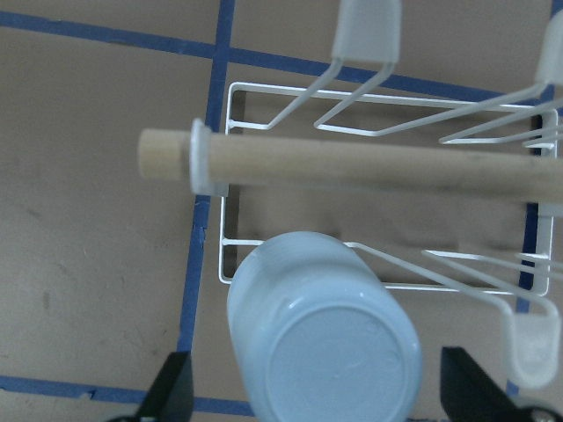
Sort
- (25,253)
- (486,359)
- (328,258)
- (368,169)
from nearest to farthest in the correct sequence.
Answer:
(368,169), (328,258), (25,253), (486,359)

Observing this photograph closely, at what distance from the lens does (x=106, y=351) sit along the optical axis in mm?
273

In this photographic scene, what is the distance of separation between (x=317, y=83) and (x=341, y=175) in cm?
18.3

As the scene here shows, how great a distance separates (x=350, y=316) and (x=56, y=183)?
22.6cm

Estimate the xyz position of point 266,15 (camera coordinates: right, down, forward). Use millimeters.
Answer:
(-11, -132, 274)

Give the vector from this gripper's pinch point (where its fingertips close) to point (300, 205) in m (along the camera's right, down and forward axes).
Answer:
(0.000, -0.063, 0.119)

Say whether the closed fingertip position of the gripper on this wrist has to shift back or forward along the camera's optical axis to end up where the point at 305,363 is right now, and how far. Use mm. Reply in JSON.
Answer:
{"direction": "back", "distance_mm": 37}

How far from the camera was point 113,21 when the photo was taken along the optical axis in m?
0.27

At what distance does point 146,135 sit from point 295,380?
0.270ft

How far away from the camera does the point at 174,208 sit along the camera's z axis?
0.27 meters

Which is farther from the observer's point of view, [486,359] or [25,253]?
[486,359]

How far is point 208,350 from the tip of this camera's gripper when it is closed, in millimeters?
138

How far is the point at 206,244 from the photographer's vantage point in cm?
27.5

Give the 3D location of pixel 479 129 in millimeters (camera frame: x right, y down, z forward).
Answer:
(139, -58, 287)

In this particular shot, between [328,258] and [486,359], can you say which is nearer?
[328,258]

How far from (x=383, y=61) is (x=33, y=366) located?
0.28 meters

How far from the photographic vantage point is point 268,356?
0.402 feet

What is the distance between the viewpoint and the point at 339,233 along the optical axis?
28.2 cm

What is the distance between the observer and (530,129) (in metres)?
0.29

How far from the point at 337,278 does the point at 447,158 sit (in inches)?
1.90

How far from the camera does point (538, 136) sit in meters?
0.29

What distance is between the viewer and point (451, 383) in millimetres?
135

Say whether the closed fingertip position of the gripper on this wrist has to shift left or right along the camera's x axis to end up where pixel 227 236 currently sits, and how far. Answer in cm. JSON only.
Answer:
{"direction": "left", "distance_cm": 5.0}

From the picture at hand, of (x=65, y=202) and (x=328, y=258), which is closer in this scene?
(x=328, y=258)

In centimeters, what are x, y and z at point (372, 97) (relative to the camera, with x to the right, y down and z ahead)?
(6.1, -7.9, 27.8)

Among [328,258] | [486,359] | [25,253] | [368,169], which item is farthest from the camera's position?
[486,359]

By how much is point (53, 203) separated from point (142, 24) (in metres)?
0.13
